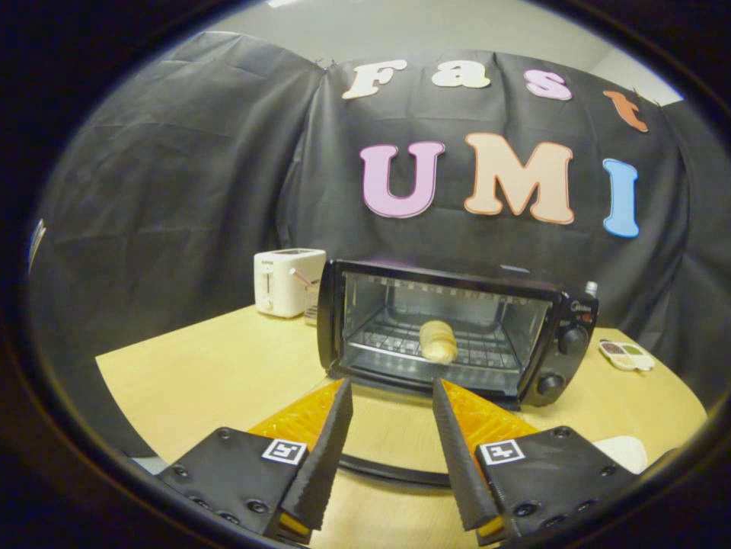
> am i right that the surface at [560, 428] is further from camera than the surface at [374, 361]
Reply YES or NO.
NO.
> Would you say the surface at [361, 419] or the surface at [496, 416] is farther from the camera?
surface at [361, 419]
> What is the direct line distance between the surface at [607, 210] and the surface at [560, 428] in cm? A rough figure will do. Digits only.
87
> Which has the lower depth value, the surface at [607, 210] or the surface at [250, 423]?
surface at [250, 423]
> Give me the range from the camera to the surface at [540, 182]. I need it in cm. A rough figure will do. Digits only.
58
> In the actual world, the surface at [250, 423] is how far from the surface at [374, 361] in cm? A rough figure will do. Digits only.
21
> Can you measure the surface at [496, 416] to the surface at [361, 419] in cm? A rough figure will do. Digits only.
24
